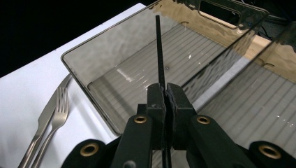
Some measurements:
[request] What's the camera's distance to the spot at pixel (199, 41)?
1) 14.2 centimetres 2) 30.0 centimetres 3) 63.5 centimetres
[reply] 2)
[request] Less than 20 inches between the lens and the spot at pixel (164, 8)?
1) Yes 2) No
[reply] 1)
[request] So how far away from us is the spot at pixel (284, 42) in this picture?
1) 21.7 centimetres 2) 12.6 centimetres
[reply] 1)
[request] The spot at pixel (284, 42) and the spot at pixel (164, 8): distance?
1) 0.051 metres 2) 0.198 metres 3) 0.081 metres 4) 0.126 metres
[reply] 2)
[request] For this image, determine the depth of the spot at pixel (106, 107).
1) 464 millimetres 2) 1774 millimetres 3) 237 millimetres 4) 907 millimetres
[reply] 3)
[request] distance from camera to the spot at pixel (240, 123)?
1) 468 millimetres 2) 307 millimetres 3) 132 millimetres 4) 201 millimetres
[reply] 4)
